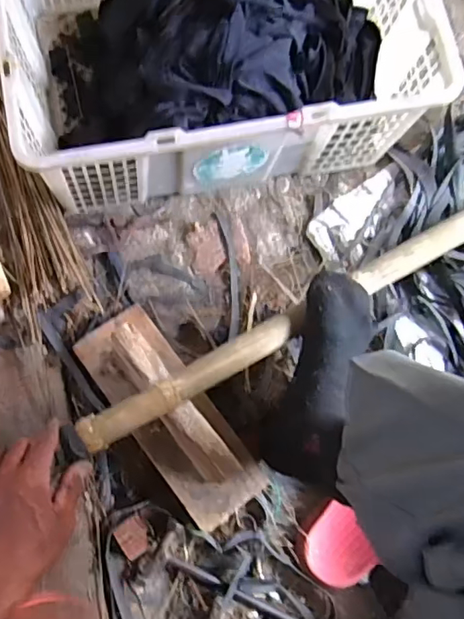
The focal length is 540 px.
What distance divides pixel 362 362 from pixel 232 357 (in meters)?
0.14

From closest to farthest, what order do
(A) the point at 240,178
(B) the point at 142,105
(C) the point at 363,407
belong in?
(C) the point at 363,407 → (B) the point at 142,105 → (A) the point at 240,178

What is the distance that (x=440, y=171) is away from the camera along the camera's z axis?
73.9 centimetres

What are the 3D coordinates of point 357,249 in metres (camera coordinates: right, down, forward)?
(0.155, -0.073, 0.722)

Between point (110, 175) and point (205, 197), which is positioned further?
point (205, 197)

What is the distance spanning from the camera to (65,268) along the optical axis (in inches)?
25.85

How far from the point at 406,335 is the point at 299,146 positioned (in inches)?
10.35

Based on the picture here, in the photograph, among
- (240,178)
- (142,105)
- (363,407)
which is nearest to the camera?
(363,407)

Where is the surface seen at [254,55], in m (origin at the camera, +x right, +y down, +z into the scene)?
(0.019, -0.263, 0.603)

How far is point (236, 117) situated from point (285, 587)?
53.6 cm

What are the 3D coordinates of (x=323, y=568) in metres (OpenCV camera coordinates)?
(0.105, 0.302, 0.617)

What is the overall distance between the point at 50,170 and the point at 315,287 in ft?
1.01

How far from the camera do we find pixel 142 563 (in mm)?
607

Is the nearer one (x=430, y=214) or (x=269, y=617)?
(x=269, y=617)

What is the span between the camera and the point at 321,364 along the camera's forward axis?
577 millimetres

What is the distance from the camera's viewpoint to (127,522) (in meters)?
0.60

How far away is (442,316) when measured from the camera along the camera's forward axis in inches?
27.89

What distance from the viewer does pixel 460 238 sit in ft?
2.33

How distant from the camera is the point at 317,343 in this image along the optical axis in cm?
57.9

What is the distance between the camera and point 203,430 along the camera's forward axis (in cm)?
53.7

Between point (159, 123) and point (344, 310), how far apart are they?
0.28 metres

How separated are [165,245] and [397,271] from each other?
0.28m

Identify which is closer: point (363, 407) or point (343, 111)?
point (363, 407)
